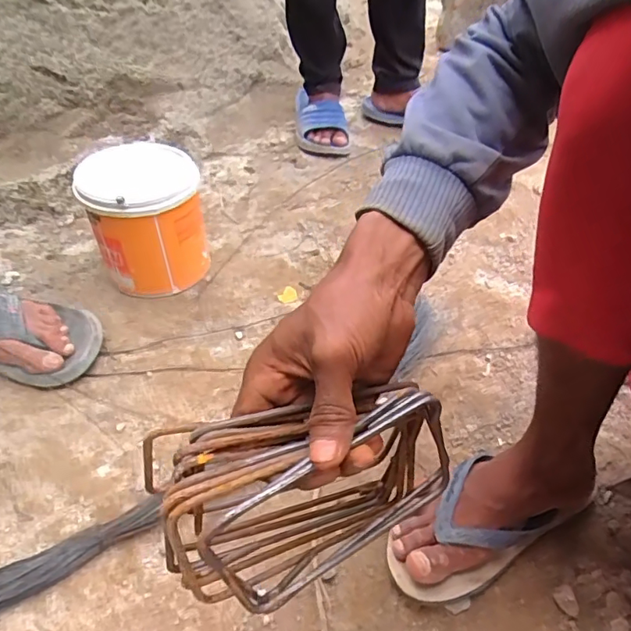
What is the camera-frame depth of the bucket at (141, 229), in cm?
76.4
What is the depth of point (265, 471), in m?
0.280
